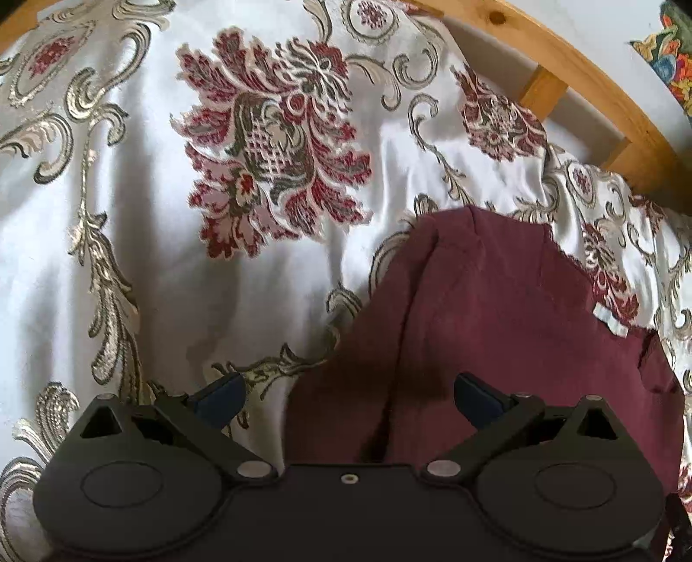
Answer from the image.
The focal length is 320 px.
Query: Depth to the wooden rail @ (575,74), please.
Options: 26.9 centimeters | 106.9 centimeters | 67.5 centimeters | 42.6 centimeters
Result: 26.9 centimeters
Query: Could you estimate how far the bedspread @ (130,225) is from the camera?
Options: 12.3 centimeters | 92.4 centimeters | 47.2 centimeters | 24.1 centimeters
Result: 12.3 centimeters
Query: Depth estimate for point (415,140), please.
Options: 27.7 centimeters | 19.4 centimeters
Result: 27.7 centimeters
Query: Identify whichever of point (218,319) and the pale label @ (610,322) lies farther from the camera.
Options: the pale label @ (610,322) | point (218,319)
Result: the pale label @ (610,322)
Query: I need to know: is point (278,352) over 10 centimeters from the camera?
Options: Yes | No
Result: Yes
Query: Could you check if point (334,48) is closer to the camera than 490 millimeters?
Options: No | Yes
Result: Yes
